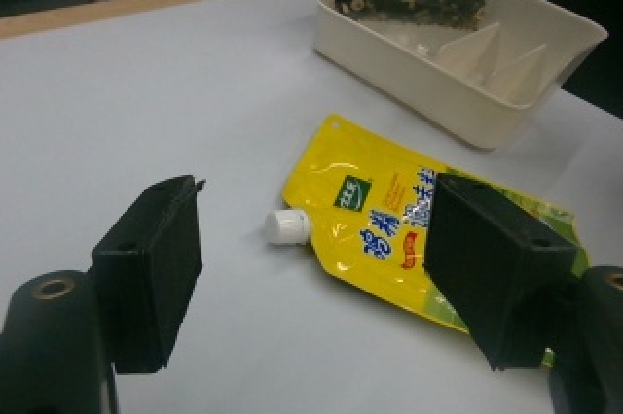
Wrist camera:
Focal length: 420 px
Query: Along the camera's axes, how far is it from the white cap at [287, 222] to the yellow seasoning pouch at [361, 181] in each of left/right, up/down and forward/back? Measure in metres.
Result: right by 0.052 / up by 0.029 / forward by 0.055
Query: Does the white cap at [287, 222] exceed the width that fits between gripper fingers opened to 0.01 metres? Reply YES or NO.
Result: YES
